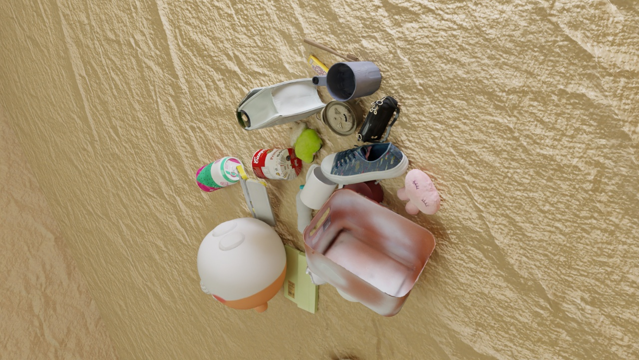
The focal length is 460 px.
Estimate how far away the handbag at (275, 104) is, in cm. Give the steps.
Edges: (236, 114), (319, 95)
Actual span ~ 21.0 cm
Span in pixels = sqrt((319 - 236)**2 + (114 - 95)**2) = 85 px
Distance from the camera = focal length * actual span / span in pixels = 460 * 21.0 / 85 = 113.6 cm
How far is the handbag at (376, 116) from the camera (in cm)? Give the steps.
Edges: (391, 96), (369, 142)
Actual span ~ 11.5 cm
Span in pixels = sqrt((391 - 369)**2 + (142 - 96)**2) = 51 px
Distance from the camera = focal length * actual span / span in pixels = 460 * 11.5 / 51 = 103.7 cm
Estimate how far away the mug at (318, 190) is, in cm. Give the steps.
Edges: (324, 175), (303, 203)
Actual span ~ 9.3 cm
Span in pixels = sqrt((324 - 303)**2 + (203 - 175)**2) = 35 px
Distance from the camera = focal length * actual span / span in pixels = 460 * 9.3 / 35 = 122.2 cm
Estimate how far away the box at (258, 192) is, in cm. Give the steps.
Edges: (237, 165), (274, 226)
Actual span ~ 20.9 cm
Span in pixels = sqrt((274 - 237)**2 + (226 - 165)**2) = 71 px
Distance from the camera = focal length * actual span / span in pixels = 460 * 20.9 / 71 = 135.4 cm
